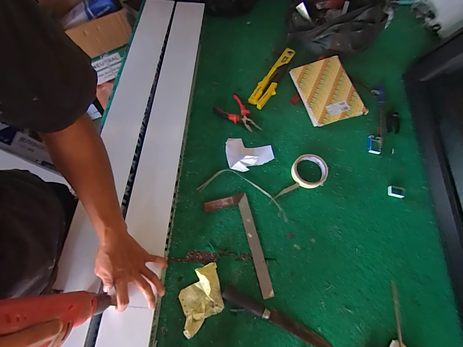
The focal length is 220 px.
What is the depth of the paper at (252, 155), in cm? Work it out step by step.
Endpoints: (226, 155), (274, 155)
Actual span ≈ 12.9 cm
Span in the image = 274 − 226 = 48 px
Distance from the camera = focal length × actual span / span in the image = 220 × 12.9 / 48 = 59.1 cm
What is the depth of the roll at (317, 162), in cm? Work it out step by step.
Endpoints: (291, 171), (328, 171)
Actual span ≈ 9.9 cm
Span in the image = 328 − 291 = 37 px
Distance from the camera = focal length × actual span / span in the image = 220 × 9.9 / 37 = 58.9 cm
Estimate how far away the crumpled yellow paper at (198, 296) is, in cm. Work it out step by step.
Endpoints: (215, 263), (187, 338)
Actual span ≈ 17.4 cm
Span in the image = √((215 − 187)² + (338 − 263)²) = 80 px
Distance from the camera = focal length × actual span / span in the image = 220 × 17.4 / 80 = 47.8 cm
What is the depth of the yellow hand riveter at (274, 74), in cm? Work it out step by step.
Endpoints: (295, 51), (252, 104)
Actual span ≈ 21.6 cm
Span in the image = √((295 − 252)² + (104 − 51)²) = 68 px
Distance from the camera = focal length × actual span / span in the image = 220 × 21.6 / 68 = 69.9 cm
